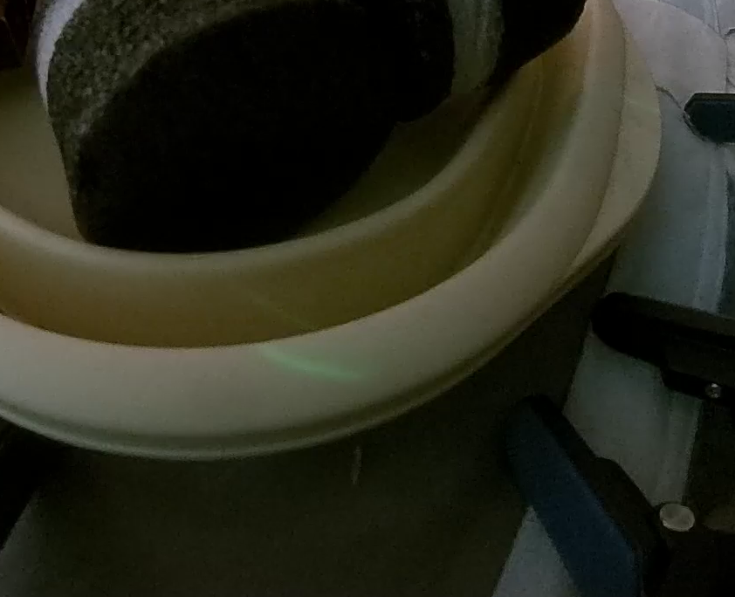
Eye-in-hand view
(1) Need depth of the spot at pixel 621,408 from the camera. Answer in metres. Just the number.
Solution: 0.115
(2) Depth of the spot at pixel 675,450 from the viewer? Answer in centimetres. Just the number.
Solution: 10.7
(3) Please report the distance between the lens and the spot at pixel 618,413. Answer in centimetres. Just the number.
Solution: 11.5
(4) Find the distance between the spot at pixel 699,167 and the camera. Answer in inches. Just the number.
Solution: 6.3
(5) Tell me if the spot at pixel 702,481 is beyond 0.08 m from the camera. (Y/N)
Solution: Y
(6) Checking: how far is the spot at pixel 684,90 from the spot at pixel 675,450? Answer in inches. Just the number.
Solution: 6.1
